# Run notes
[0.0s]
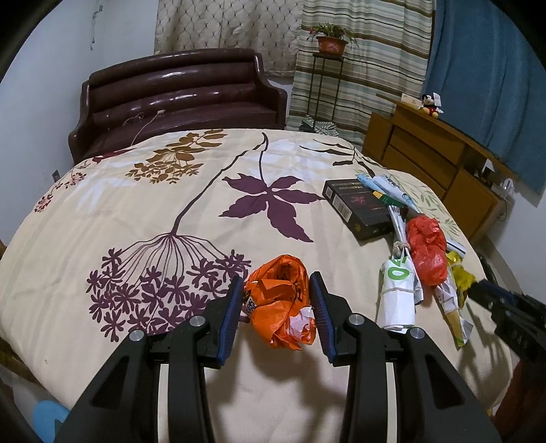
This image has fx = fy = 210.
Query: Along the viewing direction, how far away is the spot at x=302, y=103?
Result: roughly 201.7 cm
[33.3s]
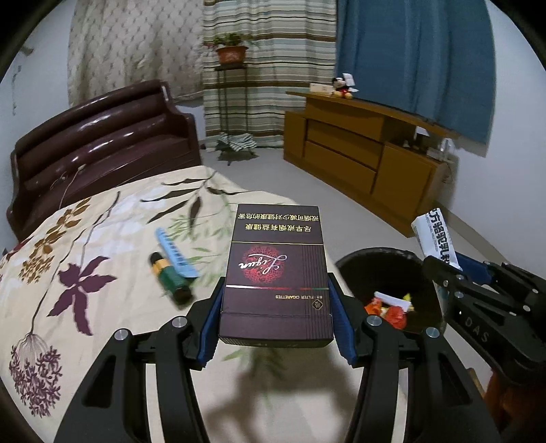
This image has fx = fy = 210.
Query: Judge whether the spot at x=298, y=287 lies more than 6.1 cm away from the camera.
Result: yes
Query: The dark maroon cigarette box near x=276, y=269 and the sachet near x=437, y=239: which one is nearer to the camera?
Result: the dark maroon cigarette box
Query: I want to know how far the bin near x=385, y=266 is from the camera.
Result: roughly 39.3 cm
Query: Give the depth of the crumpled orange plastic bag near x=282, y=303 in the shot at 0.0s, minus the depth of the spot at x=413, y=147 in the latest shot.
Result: -91.1 cm
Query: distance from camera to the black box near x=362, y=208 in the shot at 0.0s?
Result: roughly 22.2 cm
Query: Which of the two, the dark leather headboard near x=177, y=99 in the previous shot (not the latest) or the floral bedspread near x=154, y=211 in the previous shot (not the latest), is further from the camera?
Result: the dark leather headboard
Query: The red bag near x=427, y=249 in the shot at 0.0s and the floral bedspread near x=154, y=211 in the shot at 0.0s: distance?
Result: roughly 30.2 cm
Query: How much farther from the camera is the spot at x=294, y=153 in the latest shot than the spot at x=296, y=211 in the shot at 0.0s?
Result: 154.7 cm
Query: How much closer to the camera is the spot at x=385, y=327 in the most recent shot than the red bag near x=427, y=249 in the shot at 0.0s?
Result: 10.2 cm
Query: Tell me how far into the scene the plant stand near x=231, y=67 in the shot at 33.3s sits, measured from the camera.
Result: roughly 142.7 cm
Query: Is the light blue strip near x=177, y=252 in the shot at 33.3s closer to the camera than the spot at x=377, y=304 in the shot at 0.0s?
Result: no
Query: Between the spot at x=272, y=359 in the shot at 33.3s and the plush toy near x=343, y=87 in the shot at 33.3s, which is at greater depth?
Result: the plush toy near x=343, y=87 in the shot at 33.3s
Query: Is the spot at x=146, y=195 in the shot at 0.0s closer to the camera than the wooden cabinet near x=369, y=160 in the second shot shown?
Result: yes
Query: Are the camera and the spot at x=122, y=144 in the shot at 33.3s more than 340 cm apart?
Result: no
